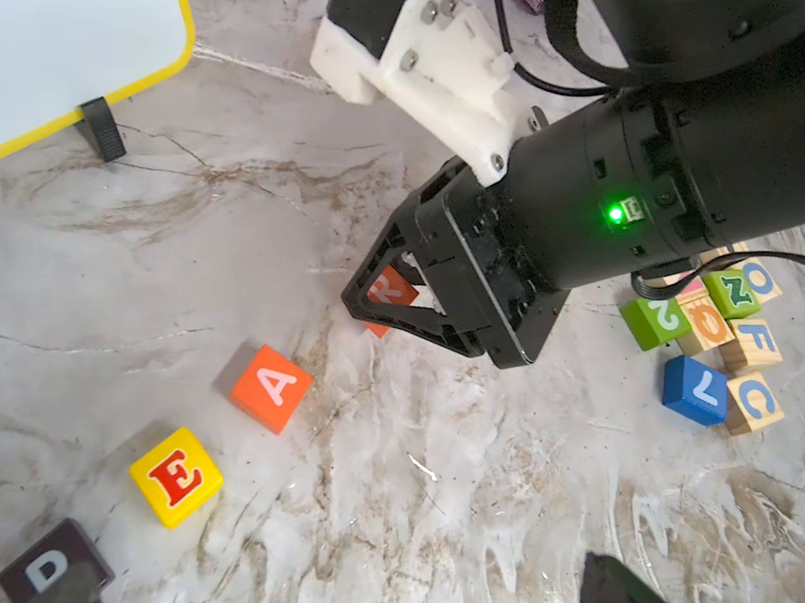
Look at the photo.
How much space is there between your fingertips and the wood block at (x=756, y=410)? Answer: 326 millimeters.
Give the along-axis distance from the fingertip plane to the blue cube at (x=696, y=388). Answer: 184 millimeters.
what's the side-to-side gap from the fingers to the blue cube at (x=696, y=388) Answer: Right by 208 millimeters.
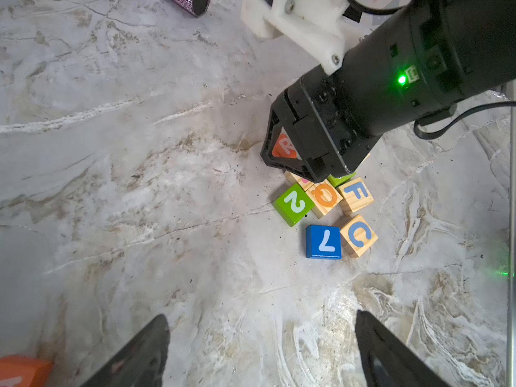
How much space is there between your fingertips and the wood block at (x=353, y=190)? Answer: 175 millimeters.
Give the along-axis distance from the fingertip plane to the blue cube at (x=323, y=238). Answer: 108 millimeters.
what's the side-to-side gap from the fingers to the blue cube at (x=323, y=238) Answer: Right by 56 millimeters.
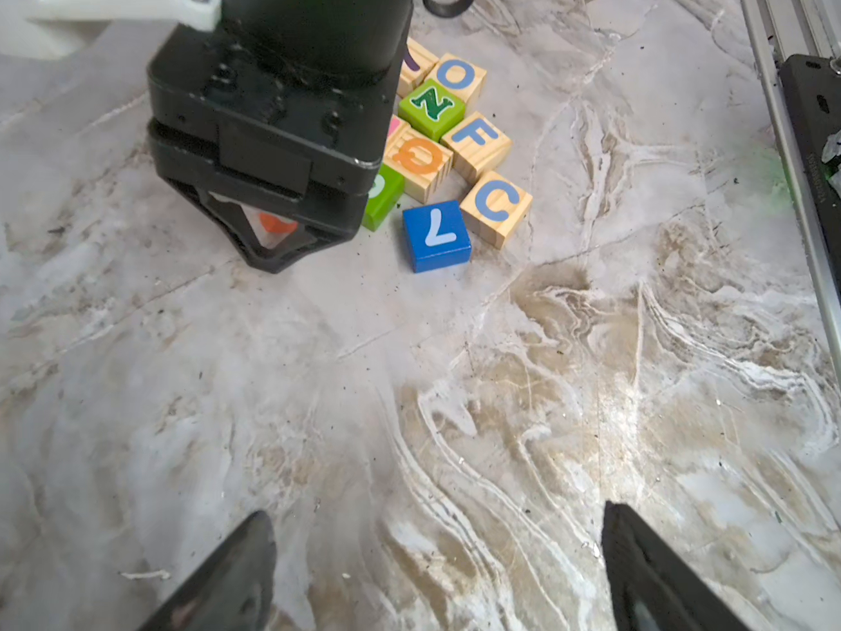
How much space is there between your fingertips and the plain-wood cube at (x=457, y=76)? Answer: 240 millimeters.
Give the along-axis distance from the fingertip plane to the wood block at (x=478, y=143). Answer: 191 millimeters.
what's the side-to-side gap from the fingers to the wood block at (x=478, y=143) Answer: Right by 20 millimeters.
